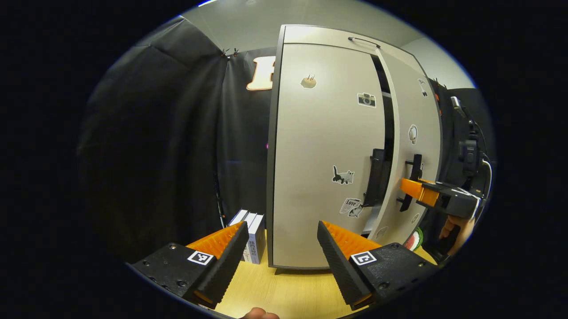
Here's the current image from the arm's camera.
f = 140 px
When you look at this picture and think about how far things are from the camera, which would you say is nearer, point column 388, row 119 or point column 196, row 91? Point column 388, row 119.
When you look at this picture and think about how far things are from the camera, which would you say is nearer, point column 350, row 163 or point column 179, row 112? Point column 350, row 163.
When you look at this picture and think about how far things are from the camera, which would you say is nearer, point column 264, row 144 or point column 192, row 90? Point column 192, row 90.
